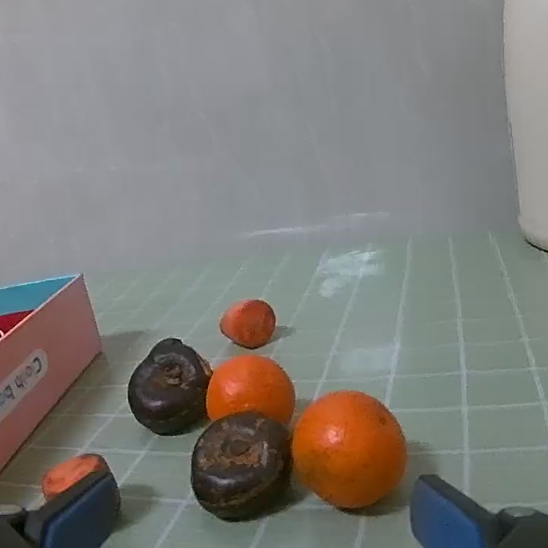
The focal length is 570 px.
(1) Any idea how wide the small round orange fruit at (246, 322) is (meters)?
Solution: Around 0.031 m across.
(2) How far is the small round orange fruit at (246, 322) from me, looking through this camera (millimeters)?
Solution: Roughly 348 mm from the viewpoint.
